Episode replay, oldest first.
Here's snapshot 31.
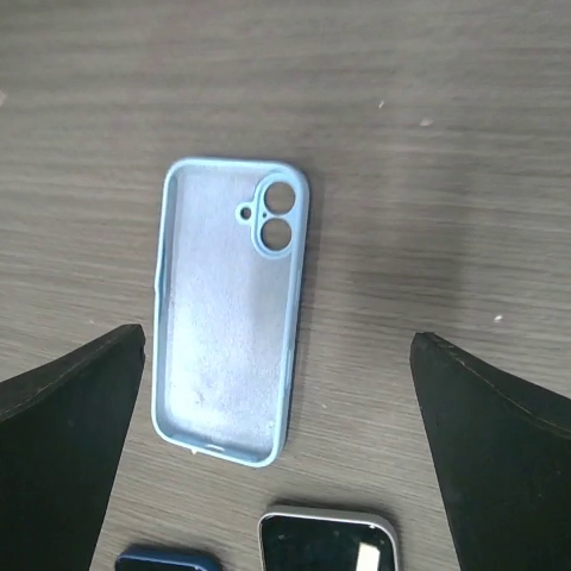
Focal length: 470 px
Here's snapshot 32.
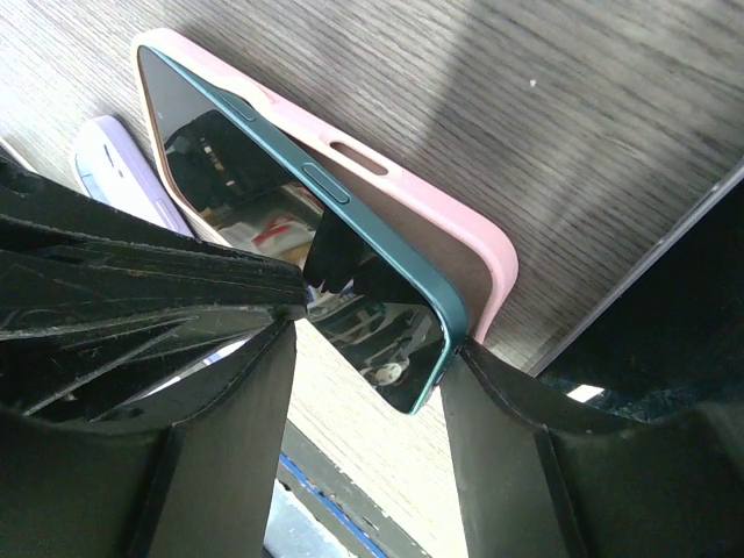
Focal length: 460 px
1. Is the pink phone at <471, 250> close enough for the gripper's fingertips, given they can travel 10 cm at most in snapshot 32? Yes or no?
yes
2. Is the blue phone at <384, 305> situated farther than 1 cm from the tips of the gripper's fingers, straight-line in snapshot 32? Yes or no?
yes
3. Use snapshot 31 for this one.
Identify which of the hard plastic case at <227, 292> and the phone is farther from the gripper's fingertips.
phone
